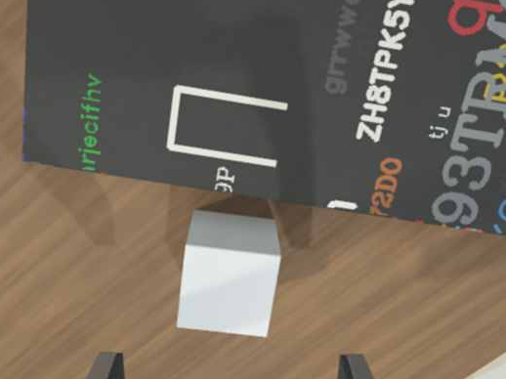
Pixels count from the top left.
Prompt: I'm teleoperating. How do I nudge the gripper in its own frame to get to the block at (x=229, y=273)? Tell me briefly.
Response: Approximately 0.1 centimeters to the left, 2.3 centimeters up and 1.7 centimeters forward.

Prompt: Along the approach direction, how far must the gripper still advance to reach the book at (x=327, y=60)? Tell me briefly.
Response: I'd say 3.7 centimeters.

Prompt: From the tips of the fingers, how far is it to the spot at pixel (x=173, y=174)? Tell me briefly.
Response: Around 6.3 centimeters, I'd say.

